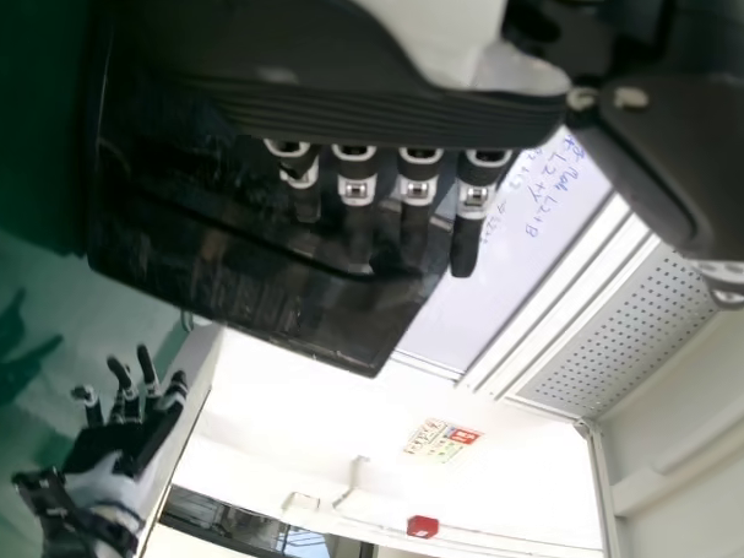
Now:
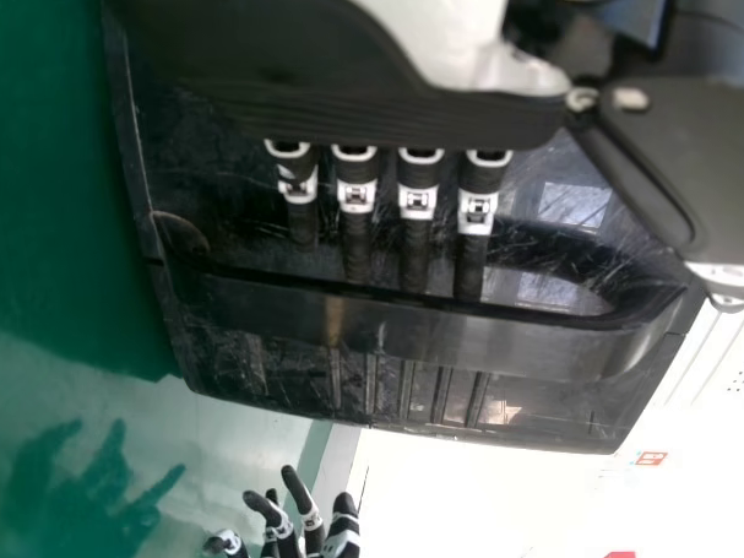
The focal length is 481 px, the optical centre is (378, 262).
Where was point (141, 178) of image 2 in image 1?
[98, 118]
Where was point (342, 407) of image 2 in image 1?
[194, 298]
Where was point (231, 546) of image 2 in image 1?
[89, 398]
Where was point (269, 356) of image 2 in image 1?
[152, 251]
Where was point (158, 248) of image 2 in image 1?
[96, 167]
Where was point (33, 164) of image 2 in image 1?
[35, 97]
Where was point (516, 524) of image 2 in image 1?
[335, 471]
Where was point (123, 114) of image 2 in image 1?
[97, 75]
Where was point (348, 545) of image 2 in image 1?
[176, 402]
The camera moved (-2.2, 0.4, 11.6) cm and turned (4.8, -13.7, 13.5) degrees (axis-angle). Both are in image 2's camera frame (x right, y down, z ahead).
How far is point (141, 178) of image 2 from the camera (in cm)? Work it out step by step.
Same point in image 1: (98, 118)
Lens distortion: too large to triangulate
Depth by eye ≈ 18.6 cm
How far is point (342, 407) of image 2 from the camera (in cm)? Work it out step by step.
Same point in image 1: (194, 298)
Lens distortion: too large to triangulate
Depth by eye ≈ 24.1 cm
